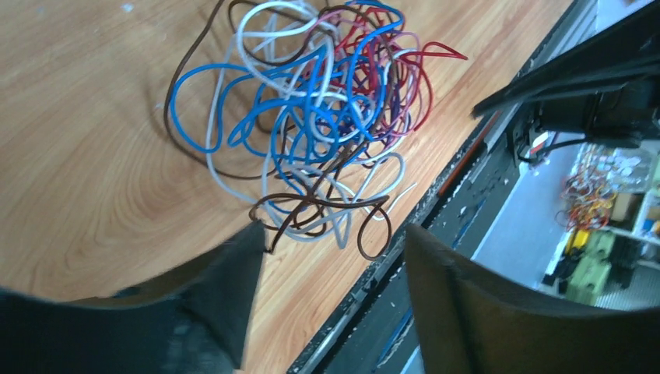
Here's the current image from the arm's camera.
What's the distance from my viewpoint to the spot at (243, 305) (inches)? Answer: Around 4.5 inches.
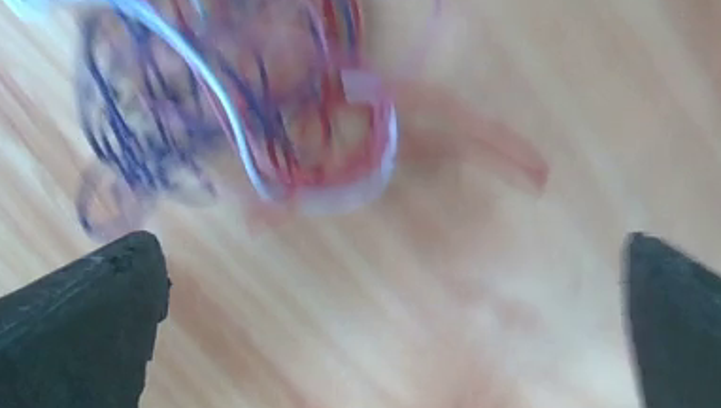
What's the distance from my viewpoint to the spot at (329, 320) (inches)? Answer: Around 10.8 inches.
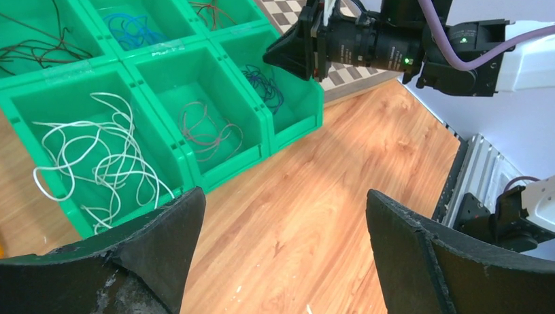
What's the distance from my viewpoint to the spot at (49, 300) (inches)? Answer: Around 2.2 inches.
